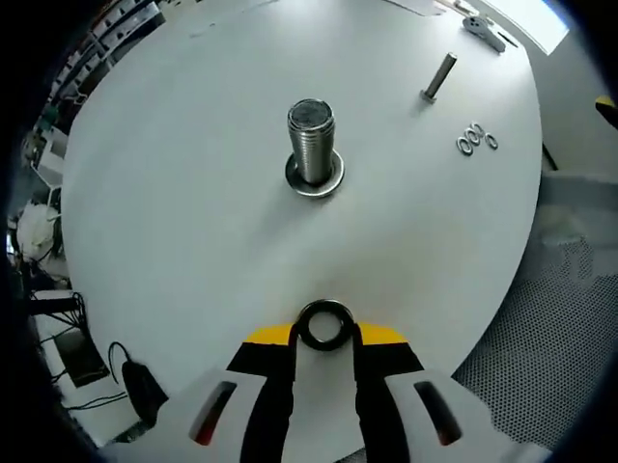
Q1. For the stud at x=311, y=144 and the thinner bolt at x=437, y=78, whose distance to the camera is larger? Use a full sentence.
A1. Given the stud at x=311, y=144 and the thinner bolt at x=437, y=78, the farther one from the lens is the thinner bolt.

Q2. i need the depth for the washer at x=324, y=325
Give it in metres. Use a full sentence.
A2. The distance from the camera to the washer at x=324, y=325 is 0.124 metres.

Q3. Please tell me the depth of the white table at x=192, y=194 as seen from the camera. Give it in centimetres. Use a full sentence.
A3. The z-distance from the camera to the white table at x=192, y=194 is 13.6 centimetres.

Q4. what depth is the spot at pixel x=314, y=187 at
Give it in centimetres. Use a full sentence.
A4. The spot at pixel x=314, y=187 lies at roughly 12.3 centimetres from the camera.

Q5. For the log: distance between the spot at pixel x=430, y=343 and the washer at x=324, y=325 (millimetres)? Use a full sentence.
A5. Taking depth into account, the spot at pixel x=430, y=343 and the washer at x=324, y=325 are 83 millimetres apart.

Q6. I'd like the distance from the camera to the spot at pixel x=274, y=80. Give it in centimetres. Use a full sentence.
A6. The distance between the lens and the spot at pixel x=274, y=80 is 15.1 centimetres.

